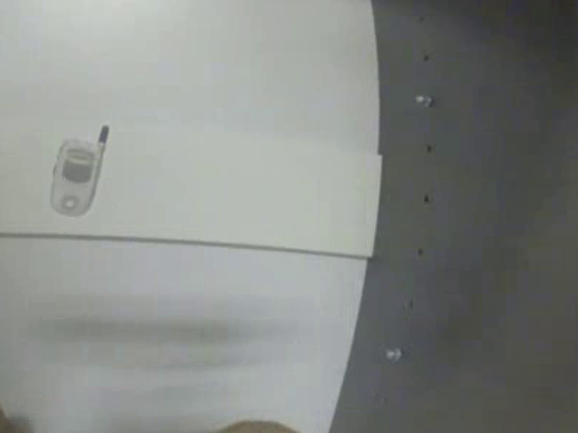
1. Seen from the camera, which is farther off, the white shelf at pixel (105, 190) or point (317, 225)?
point (317, 225)
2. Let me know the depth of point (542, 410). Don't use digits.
one hundred forty-five millimetres
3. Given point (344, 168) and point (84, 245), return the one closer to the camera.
point (84, 245)
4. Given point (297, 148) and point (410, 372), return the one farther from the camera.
point (297, 148)
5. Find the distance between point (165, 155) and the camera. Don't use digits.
two hundred sixty millimetres
